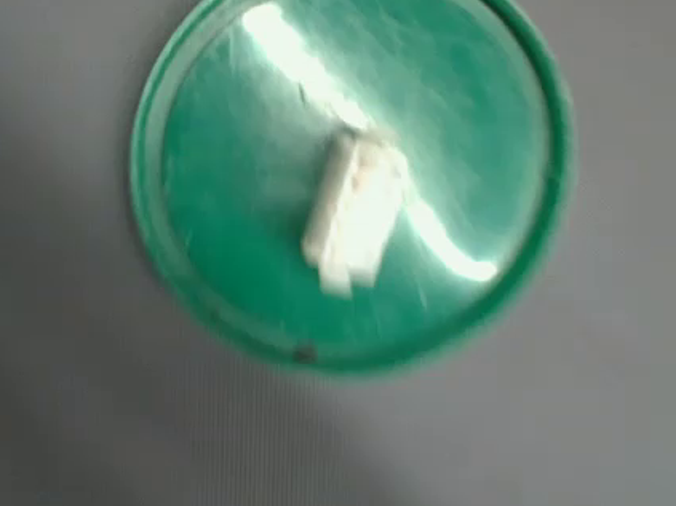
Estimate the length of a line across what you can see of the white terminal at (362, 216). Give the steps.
True size ≈ 1.7 cm
Opposite edges: (315, 201), (394, 227)
Size in the image = √((394 − 315)² + (227 − 201)²) = 83 px
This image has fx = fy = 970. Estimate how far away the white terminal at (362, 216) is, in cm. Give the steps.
Depth = focal length × true size / size in the image = 970 × 1.7 / 83 = 19.9 cm
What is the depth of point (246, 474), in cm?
21.7
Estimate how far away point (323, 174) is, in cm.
20.1
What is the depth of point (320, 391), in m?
0.22
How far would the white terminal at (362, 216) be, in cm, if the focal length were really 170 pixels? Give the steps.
Depth = focal length × true size / size in the image = 170 × 1.7 / 83 = 3.5 cm
